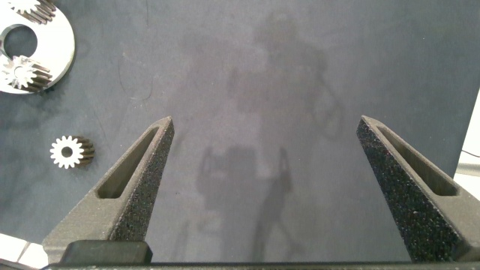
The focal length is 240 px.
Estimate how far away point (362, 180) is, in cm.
34.6
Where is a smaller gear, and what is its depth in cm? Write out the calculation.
Position in the image: (72, 151)
Edges: (72, 136), (72, 167)
Apparent span = 167 - 136 = 31 px
Real span ≈ 4.0 cm
Distance from the camera = focal length * real span / apparent span = 240 * 4.0 / 31 = 31.0 cm
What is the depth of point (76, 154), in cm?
30.9
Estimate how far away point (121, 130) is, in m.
0.336
